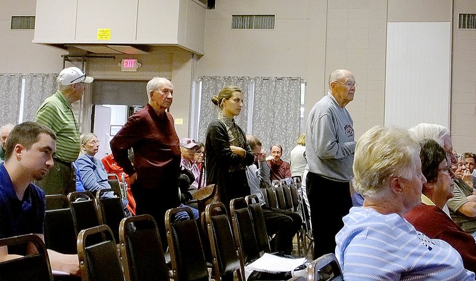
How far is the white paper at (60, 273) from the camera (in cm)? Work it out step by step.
Edges: (51, 272), (69, 274)
Real span ~ 6.0 cm
Span in the image = sqrt((69 - 51)**2 + (274 - 272)**2) = 18 px
Focal length ~ 520 px
Depth = focal length * real span / span in the image = 520 * 6.0 / 18 = 173.3 cm
